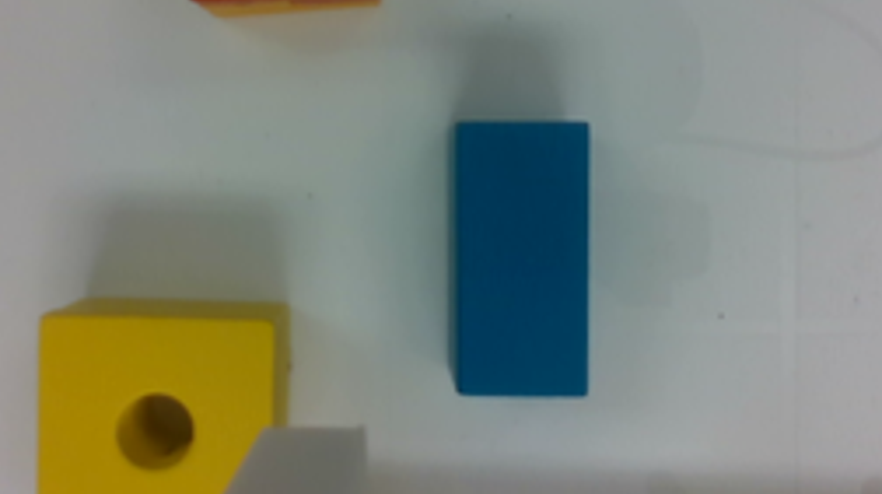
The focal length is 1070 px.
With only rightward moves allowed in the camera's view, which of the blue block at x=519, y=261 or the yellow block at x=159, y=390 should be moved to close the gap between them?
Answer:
The yellow block
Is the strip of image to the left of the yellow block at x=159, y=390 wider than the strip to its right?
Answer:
No
